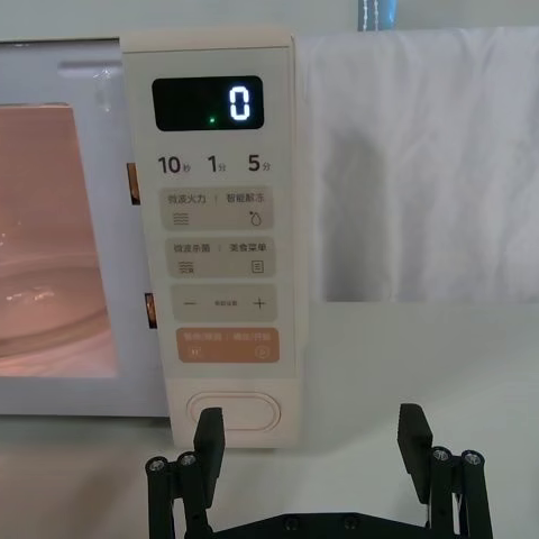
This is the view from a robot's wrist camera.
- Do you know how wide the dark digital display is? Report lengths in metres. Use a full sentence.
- The breadth of the dark digital display is about 0.023 meters.
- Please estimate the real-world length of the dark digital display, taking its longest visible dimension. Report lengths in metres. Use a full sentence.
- Measured end to end, the dark digital display is approximately 0.052 meters.
